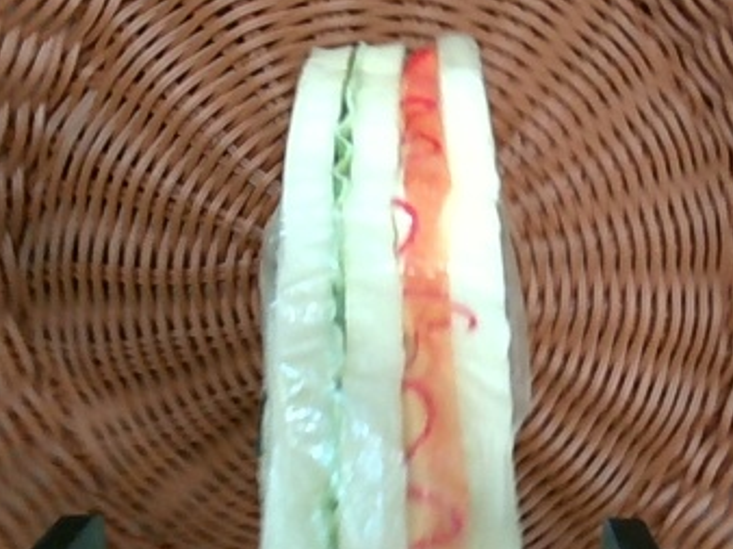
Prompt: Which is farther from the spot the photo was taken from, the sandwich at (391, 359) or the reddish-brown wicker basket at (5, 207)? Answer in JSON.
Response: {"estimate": "reddish-brown wicker basket"}

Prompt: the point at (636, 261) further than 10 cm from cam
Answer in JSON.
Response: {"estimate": true}

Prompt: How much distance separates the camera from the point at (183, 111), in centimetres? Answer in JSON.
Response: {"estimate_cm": 24.9}

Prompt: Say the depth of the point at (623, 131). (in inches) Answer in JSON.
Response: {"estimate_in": 9.6}

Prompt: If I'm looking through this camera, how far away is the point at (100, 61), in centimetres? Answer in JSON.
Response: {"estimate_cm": 24.8}

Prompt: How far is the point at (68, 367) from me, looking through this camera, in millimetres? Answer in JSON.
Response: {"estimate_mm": 262}

